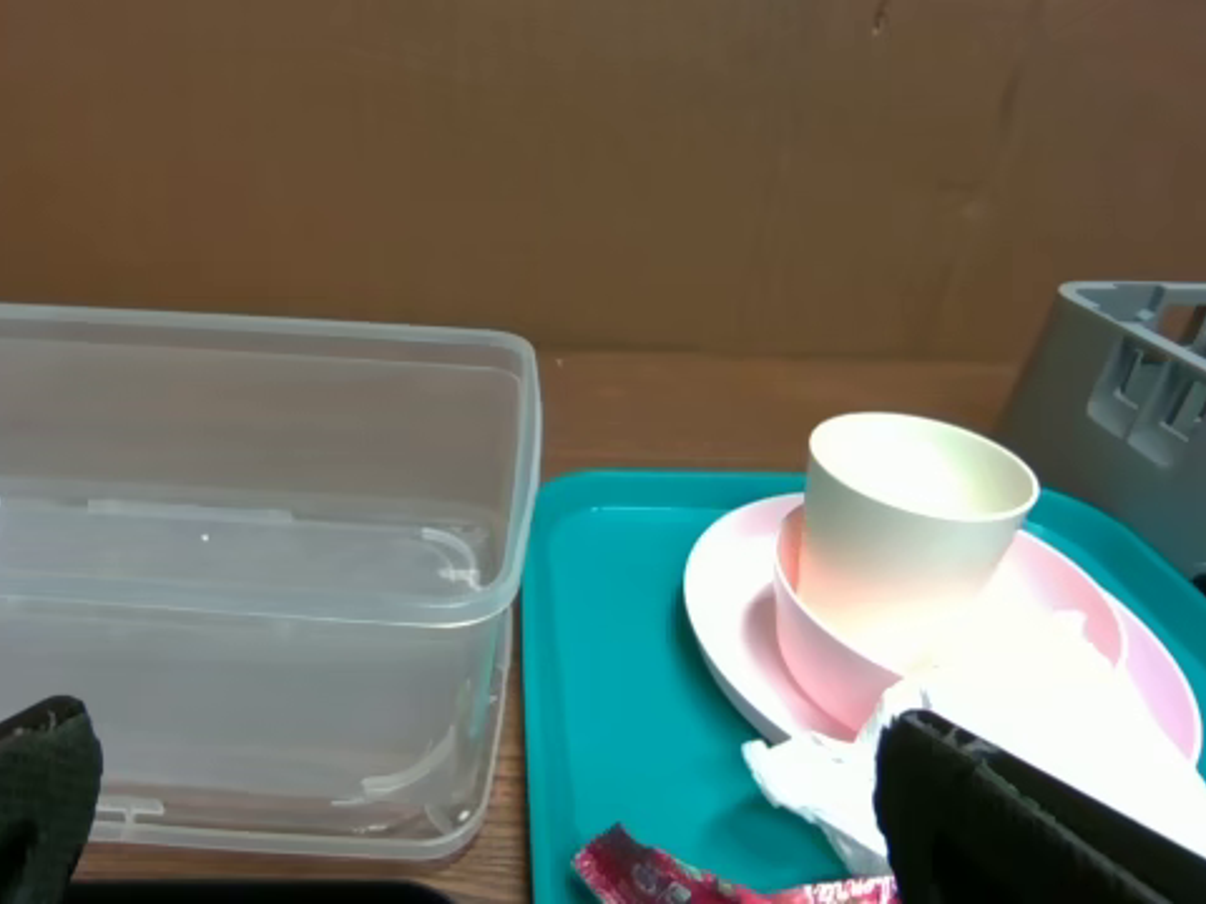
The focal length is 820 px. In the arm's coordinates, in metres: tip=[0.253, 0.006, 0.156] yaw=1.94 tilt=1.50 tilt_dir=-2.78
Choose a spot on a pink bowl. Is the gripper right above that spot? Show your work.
Pink bowl: pixel (845, 679)
Going straight down, the gripper lands: below the picture
Gap right in the picture ≈ 0.125 m
Gap up in the picture ≈ 0.134 m
Picture right, in the arm's axes = (cos(yaw), sin(yaw)) = (cos(1.94), sin(1.94)) = (-0.361, 0.933)
Picture up, in the arm's axes = (-sin(yaw), cos(yaw)) = (-0.933, -0.361)
Move = gap right × picture right + gap up × picture up = 0.125 × (-0.361, 0.933) + 0.134 × (-0.933, -0.361) = (-0.170, 0.068) m
New position = tip + move = (0.253, 0.006) + (-0.170, 0.068) = (0.083, 0.074) m
Length of the move = √((-0.170)² + 0.068²) = 0.183 m
Lined up (within 0.02 m)? 0.183 ≥ 0.02, so no
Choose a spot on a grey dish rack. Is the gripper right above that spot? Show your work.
Grey dish rack: pixel (1146, 425)
Going straight down, the gripper lands: below the picture
Gap right in the picture ≈ 0.328 m
Gap up in the picture ≈ 0.287 m
Picture right, in the arm's axes = (cos(yaw), sin(yaw)) = (cos(1.94), sin(1.94)) = (-0.361, 0.933)
Picture up, in the arm's axes = (-sin(yaw), cos(yaw)) = (-0.933, -0.361)
Move = gap right × picture right + gap up × picture up = 0.328 × (-0.361, 0.933) + 0.287 × (-0.933, -0.361) = (-0.386, 0.202) m
New position = tip + move = (0.253, 0.006) + (-0.386, 0.202) = (-0.133, 0.208) m
Length of the move = √((-0.386)² + 0.202²) = 0.436 m
Lined up (within 0.02 m)? 0.436 ≥ 0.02, so no
